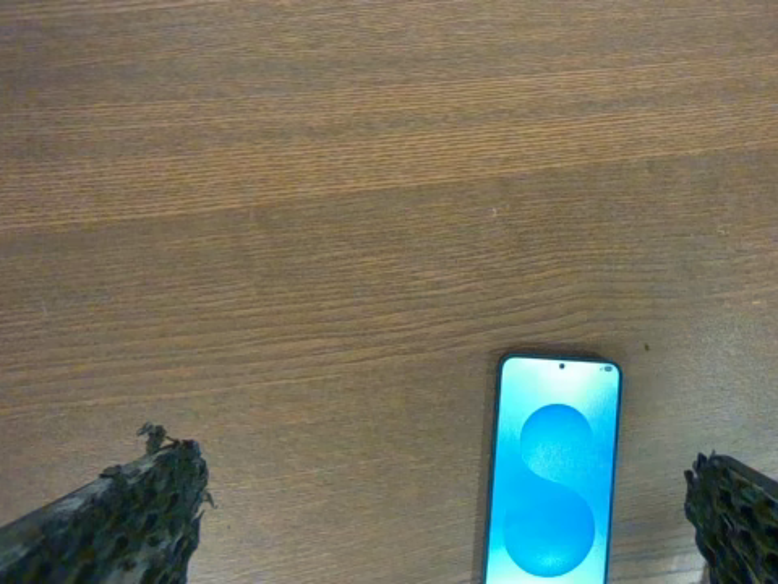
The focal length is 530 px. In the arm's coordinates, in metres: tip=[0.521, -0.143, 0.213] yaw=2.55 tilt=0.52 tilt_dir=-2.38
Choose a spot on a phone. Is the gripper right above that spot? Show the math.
Phone: pixel (556, 430)
Going straight down, the gripper lands at: (411, 367)
Error right in the image ≈ 0.087 m
Error up in the image ≈ -0.038 m
Image right, in the arm's axes = (cos(yaw), sin(yaw)) = (cos(2.55), sin(2.55)) = (-0.830, 0.558)
Image up, in the arm's axes = (-sin(yaw), cos(yaw)) = (-0.558, -0.830)
Move = error right × image right + error up × image up = 0.087 × (-0.830, 0.558) + (-0.038) × (-0.558, -0.830) = (-0.051, 0.080) m
Target = tip + move = (0.521, -0.143) + (-0.051, 0.080) = (0.470, -0.063) m
Length of the move = √((-0.051)² + 0.080²) = 0.095 m
Lined up (within 0.02 m)? 0.095 ≥ 0.02, so no
